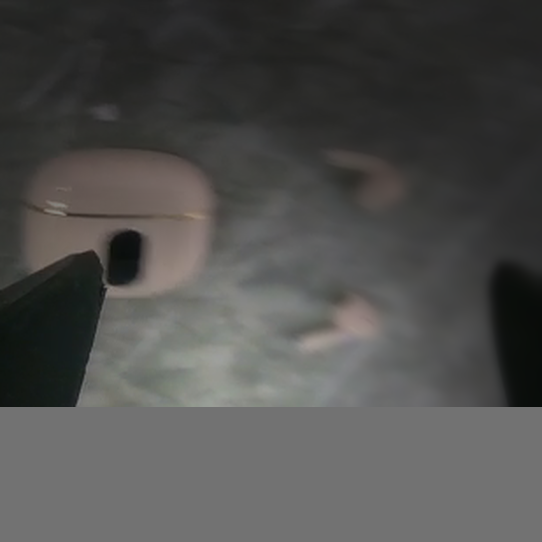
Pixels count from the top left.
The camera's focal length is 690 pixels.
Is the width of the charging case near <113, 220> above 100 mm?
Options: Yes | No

No

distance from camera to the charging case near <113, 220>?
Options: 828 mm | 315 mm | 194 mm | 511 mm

194 mm

